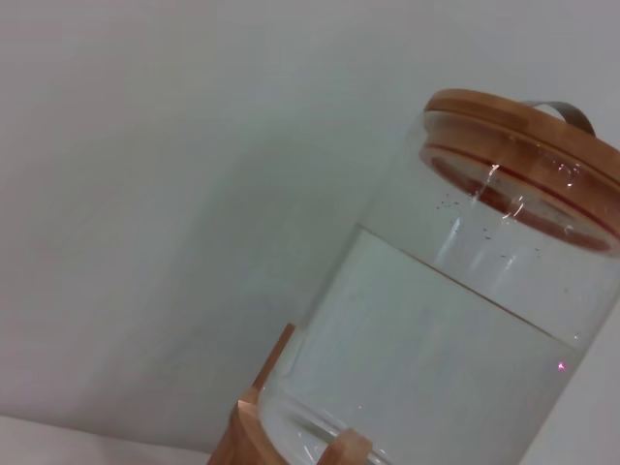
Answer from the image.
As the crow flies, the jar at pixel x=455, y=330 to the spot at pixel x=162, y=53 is 245 millimetres.
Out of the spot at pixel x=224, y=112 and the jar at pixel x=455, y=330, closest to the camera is the jar at pixel x=455, y=330.
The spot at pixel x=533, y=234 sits 285 millimetres from the camera.
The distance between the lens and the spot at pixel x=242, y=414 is 327 millimetres.
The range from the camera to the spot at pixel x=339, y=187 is 447 millimetres.
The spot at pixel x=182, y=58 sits 379 millimetres from the camera.
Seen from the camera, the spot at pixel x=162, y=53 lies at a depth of 374 millimetres.
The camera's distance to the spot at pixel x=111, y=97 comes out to 370 millimetres.
